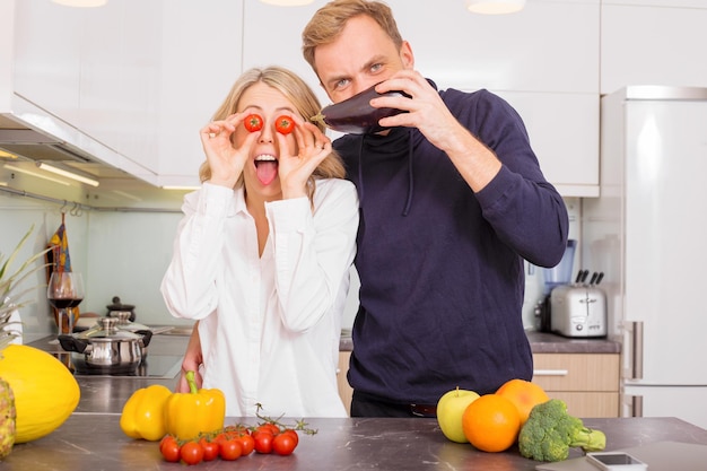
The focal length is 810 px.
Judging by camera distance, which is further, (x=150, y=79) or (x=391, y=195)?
(x=150, y=79)

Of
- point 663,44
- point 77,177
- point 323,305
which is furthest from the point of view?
point 663,44

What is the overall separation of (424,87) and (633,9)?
8.33 feet

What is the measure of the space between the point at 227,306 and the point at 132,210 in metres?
2.37

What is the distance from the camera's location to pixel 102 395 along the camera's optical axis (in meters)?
2.11

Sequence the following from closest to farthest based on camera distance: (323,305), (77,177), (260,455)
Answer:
1. (260,455)
2. (323,305)
3. (77,177)

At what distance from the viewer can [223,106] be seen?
192 centimetres

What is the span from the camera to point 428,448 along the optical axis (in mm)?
1275

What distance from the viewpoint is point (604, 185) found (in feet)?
12.0

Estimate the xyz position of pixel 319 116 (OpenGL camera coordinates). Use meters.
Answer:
(-0.08, 0.26, -1.79)

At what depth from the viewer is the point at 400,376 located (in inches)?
67.7

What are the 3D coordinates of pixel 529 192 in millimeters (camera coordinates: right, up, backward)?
(334, 82, -1539)

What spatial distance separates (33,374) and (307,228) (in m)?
0.59

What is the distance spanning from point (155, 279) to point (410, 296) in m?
2.47

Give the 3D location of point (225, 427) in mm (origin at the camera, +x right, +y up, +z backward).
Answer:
(-212, -318, -1340)

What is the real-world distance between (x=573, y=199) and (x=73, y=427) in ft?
10.3

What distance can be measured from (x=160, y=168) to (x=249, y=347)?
206cm

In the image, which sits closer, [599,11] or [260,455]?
[260,455]

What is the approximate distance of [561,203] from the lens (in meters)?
1.63

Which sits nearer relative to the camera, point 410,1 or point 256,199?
point 256,199

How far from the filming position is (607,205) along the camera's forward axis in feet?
11.9

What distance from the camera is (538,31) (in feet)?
12.1

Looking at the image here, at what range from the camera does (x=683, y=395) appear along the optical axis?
11.0 feet
